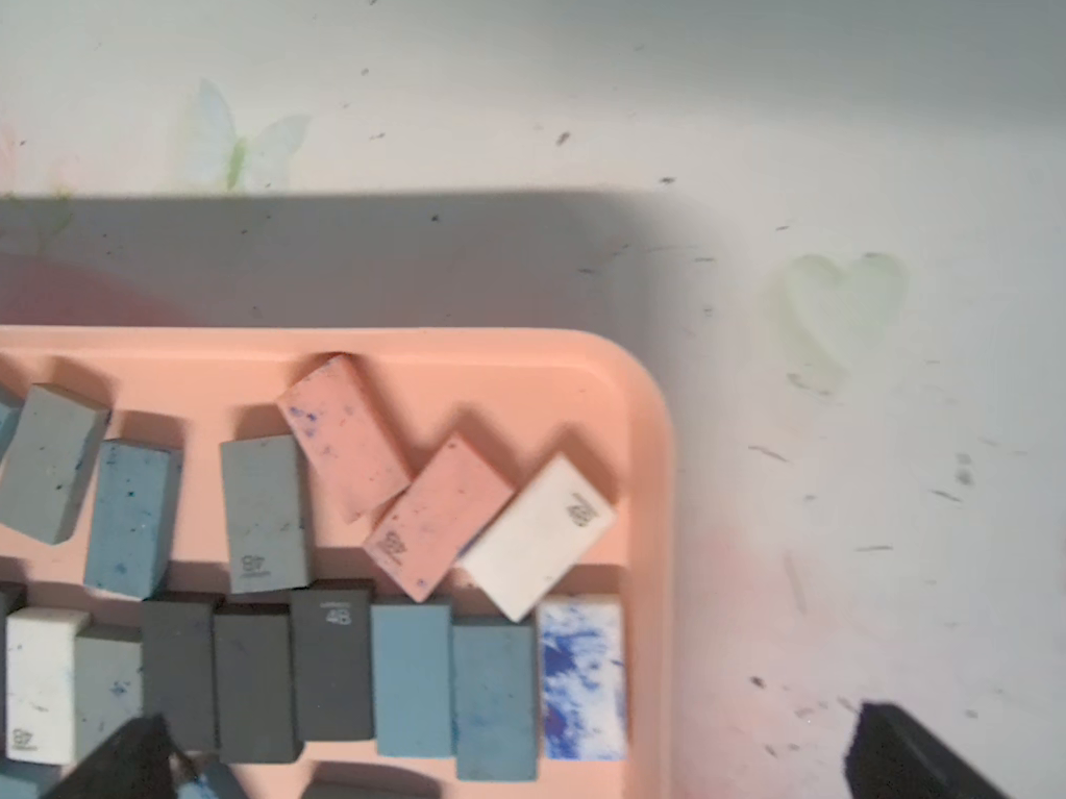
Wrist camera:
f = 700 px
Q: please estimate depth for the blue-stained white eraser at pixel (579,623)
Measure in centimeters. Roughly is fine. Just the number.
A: 21
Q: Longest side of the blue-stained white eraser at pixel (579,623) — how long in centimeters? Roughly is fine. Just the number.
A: 5
